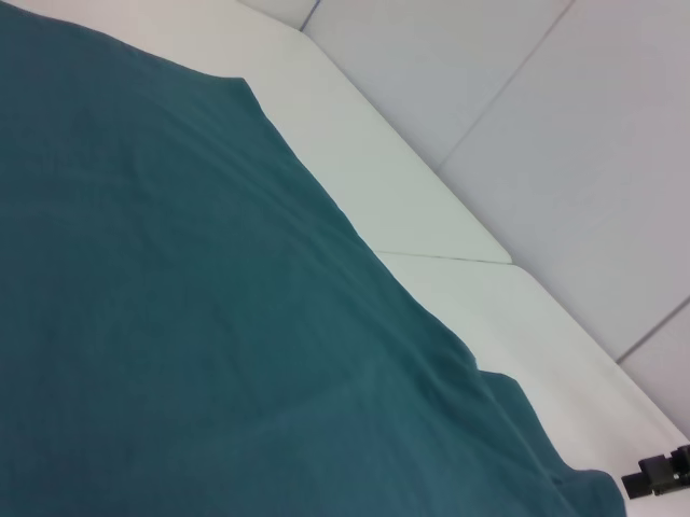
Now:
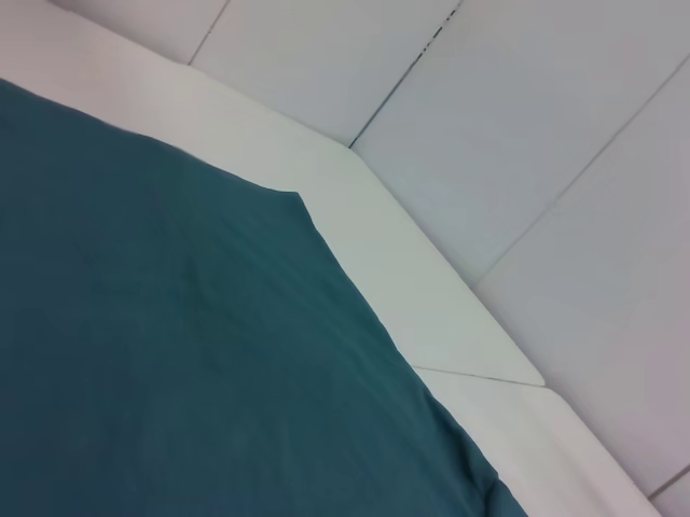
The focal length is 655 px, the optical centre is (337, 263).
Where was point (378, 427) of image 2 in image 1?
[342, 313]
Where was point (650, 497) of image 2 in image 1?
[618, 361]
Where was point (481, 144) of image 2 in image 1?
[438, 16]
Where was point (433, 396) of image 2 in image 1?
[398, 281]
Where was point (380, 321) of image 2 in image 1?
[339, 209]
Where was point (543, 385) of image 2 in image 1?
[511, 262]
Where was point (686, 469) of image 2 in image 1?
[652, 332]
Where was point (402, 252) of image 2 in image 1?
[362, 138]
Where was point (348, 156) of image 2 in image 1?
[299, 39]
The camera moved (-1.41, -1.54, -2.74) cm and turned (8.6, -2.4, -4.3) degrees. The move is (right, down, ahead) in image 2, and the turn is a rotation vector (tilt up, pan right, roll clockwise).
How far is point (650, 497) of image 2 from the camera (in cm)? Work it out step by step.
Same point in image 1: (618, 361)
Lens distortion: small
Corrected for the turn = (618, 361) rotated by (-8.6, 2.4, 4.3) degrees = (650, 491)
Shift in y = 491 - 497 = -6 px, too small to triangulate
Depth by eye ≈ 82.4 cm
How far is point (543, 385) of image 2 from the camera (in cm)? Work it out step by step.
Same point in image 1: (511, 262)
Lens distortion: small
Corrected for the turn = (511, 262) rotated by (-8.6, 2.4, 4.3) degrees = (539, 376)
Shift in y = 376 - 385 = -9 px, too small to triangulate
Depth by eye ≈ 89.9 cm
